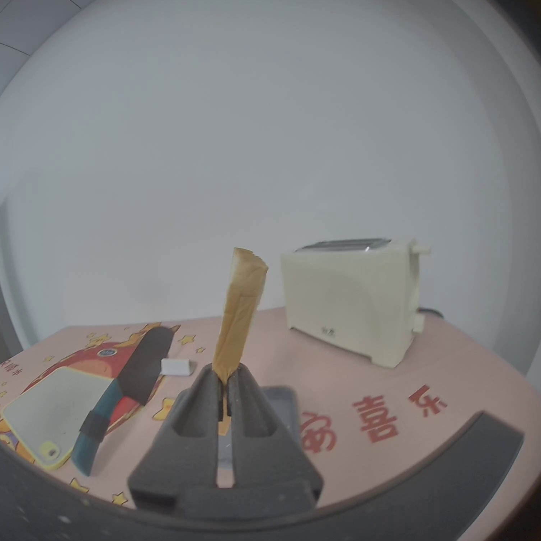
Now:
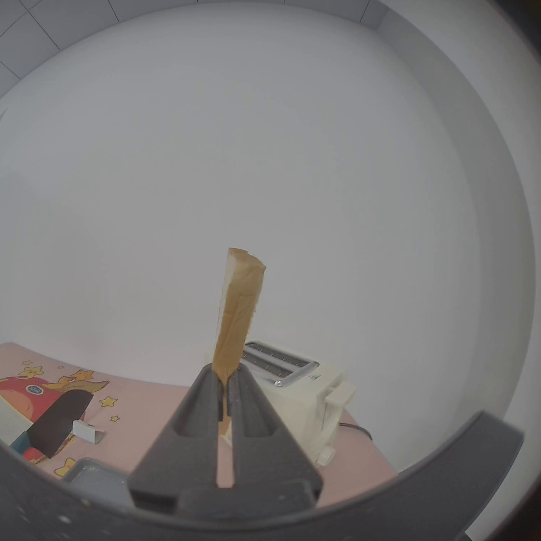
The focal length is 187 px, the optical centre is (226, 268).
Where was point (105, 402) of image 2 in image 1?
[184, 340]
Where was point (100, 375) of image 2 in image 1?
[169, 322]
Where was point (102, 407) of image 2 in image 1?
[183, 345]
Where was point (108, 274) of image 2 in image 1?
[159, 220]
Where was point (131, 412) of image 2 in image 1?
[214, 340]
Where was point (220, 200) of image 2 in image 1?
[255, 125]
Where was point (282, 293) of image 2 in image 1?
[333, 200]
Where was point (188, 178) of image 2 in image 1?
[218, 112]
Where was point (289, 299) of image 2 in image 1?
[341, 204]
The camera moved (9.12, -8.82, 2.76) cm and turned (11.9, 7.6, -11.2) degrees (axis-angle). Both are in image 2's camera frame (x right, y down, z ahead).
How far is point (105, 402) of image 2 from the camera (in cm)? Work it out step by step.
Same point in image 1: (184, 340)
Lens distortion: too large to triangulate
Estimated depth ≈ 32.1 cm
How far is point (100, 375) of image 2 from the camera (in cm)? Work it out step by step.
Same point in image 1: (169, 322)
Lens distortion: too large to triangulate
Estimated depth ≈ 43.2 cm
